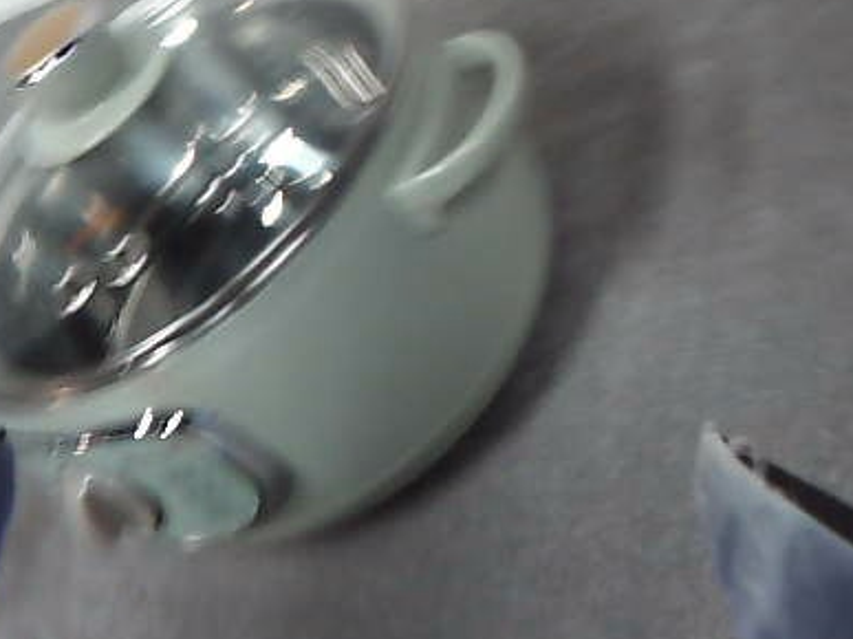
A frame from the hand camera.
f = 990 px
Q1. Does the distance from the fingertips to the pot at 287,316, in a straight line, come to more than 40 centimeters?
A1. No.

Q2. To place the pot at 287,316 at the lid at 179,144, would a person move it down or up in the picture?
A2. up

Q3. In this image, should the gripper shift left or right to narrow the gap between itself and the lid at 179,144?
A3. left

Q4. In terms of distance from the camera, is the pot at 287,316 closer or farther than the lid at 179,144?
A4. closer

